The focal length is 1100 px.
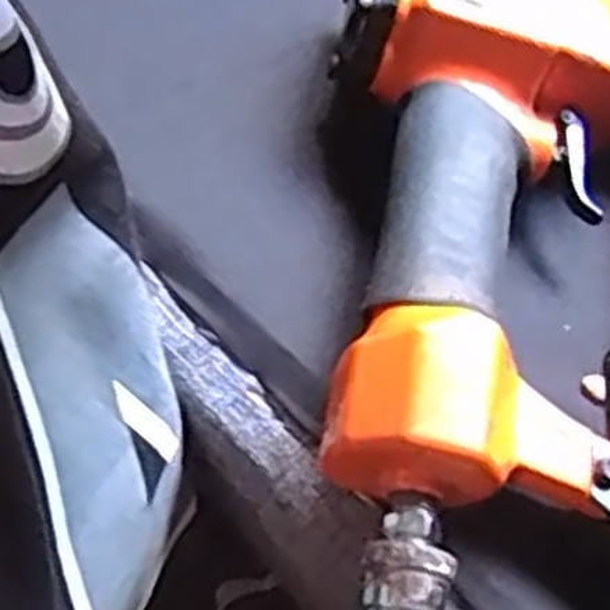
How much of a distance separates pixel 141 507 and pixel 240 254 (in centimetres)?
8.6

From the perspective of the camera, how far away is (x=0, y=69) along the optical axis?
25.8 centimetres

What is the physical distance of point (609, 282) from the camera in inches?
14.80

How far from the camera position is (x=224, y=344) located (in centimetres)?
35.4

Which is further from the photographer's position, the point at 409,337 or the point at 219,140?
the point at 219,140

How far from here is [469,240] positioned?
33.0 cm

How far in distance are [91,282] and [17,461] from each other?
5.2cm

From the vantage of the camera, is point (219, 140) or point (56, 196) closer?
point (56, 196)

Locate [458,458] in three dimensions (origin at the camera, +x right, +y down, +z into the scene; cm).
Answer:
(4.1, 4.0, 29.5)

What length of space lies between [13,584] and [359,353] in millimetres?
108

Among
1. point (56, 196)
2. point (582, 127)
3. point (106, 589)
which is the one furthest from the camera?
point (582, 127)

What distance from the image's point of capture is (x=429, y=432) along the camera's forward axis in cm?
29.3

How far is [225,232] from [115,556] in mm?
108

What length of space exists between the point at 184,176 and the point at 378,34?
3.32 inches

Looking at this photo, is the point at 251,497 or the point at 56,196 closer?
the point at 56,196

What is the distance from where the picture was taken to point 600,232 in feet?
1.254

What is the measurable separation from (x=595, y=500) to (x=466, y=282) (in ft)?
0.233

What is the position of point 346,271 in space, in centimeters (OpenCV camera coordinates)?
(1.4, -1.1, 36.3)

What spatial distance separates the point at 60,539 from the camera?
317 millimetres

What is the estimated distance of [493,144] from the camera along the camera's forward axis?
347mm

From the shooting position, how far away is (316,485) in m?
0.341

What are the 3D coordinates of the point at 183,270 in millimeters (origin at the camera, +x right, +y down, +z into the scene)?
(-39, -12, 360)

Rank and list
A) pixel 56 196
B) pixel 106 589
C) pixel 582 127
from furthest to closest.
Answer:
pixel 582 127 > pixel 106 589 > pixel 56 196
